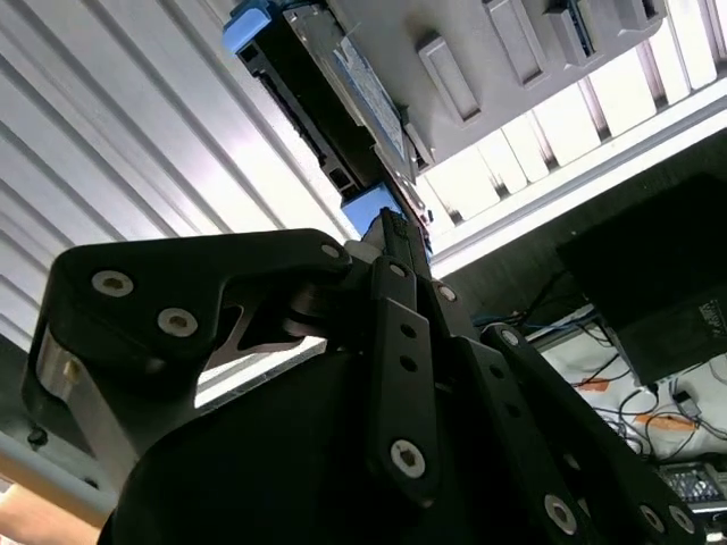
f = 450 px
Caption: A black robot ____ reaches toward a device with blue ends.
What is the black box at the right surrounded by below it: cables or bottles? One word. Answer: Cables
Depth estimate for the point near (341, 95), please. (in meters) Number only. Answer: 0.162
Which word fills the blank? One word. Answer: gripper
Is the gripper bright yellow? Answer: No, it's black.
